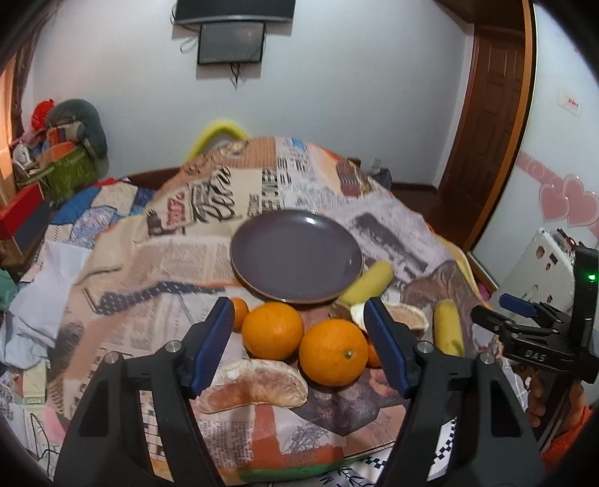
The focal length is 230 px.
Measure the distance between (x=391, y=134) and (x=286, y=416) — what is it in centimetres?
201.6

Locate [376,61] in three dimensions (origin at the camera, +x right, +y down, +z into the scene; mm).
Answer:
(562, -1329, 1239)

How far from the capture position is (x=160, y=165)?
4.330 feet

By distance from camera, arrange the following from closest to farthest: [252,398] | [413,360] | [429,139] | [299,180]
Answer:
[413,360], [252,398], [299,180], [429,139]

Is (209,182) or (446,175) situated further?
(446,175)

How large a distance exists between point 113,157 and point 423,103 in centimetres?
250.0

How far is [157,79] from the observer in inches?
37.50

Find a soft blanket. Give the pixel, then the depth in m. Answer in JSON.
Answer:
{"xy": [157, 262], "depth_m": 0.284}

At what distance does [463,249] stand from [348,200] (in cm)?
122.3

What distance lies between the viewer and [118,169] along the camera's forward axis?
1.21 metres

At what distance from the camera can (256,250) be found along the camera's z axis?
33.1cm

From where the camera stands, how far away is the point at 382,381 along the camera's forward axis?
19.2cm

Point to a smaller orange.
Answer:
[238, 313]

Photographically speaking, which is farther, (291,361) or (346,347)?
(291,361)

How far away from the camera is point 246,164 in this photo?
616mm

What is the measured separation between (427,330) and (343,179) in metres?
0.47

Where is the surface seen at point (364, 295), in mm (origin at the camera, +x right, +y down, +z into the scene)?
(76, 63, 262)

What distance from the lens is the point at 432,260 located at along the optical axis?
0.39 m

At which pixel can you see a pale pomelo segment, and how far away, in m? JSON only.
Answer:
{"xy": [255, 388], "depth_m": 0.171}

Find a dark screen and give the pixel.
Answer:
(232,41)

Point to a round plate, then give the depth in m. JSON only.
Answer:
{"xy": [296, 255], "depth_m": 0.341}

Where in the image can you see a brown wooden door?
(494, 112)

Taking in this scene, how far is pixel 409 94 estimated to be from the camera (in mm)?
1460
